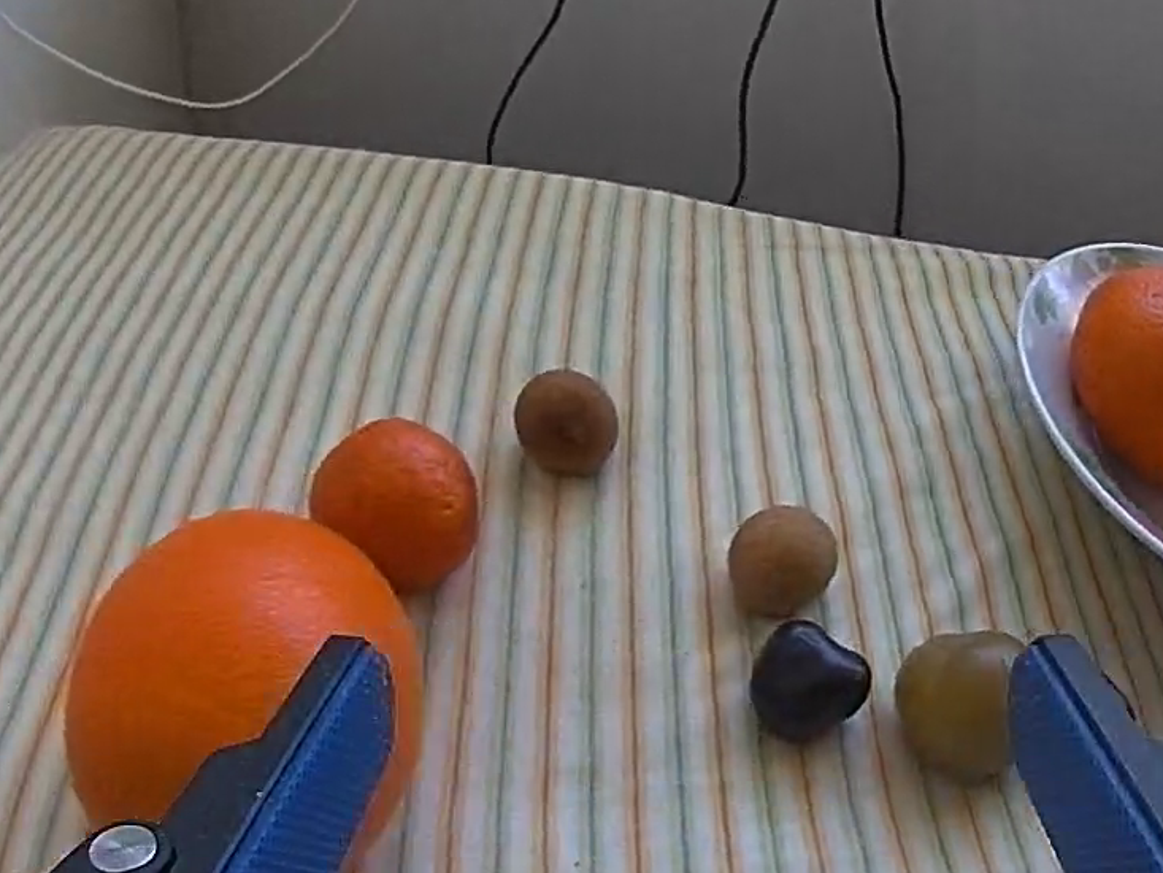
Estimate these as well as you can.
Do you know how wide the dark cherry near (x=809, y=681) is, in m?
0.025 m.

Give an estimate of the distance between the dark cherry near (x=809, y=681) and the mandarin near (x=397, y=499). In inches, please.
3.7 in.

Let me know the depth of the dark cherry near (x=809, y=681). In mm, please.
197 mm.

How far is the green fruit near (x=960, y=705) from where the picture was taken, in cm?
19.4 cm.

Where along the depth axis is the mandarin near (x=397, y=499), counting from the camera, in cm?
19.7 cm.

